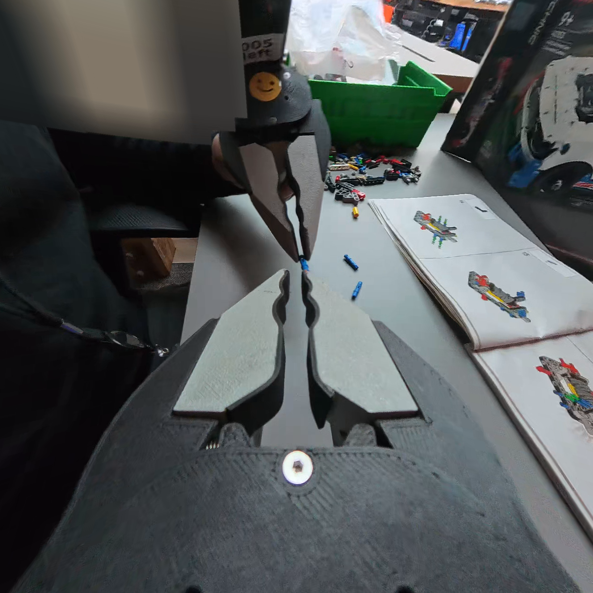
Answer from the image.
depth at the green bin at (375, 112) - 463 millimeters
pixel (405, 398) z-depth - 68 millimeters
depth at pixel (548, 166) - 361 millimeters
